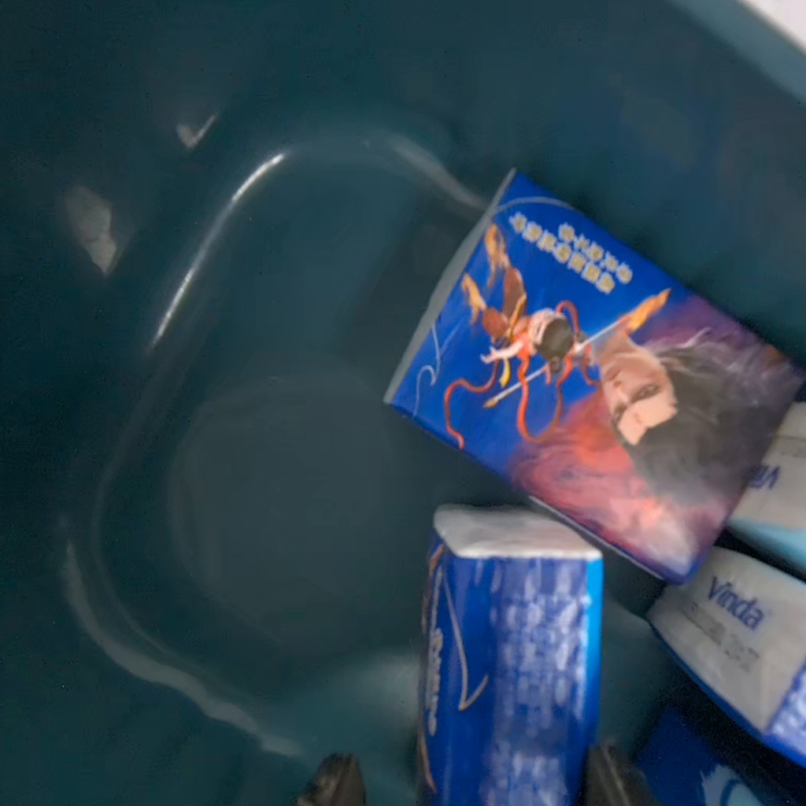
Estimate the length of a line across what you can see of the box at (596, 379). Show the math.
Physical span ≈ 5.0 cm
Edges: (524, 491), (665, 274)
Span in pixels = √((665 − 524)² + (491 − 274)²) = 259 px
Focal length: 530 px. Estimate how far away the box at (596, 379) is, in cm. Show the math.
Distance = focal length × physical span / span in pixels = 530 × 5.0 / 259 = 10.2 cm
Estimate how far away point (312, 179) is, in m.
0.124
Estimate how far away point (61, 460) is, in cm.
11.6
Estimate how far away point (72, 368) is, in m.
0.107
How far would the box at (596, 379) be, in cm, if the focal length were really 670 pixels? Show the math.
Distance = focal length × physical span / span in pixels = 670 × 5.0 / 259 = 12.9 cm
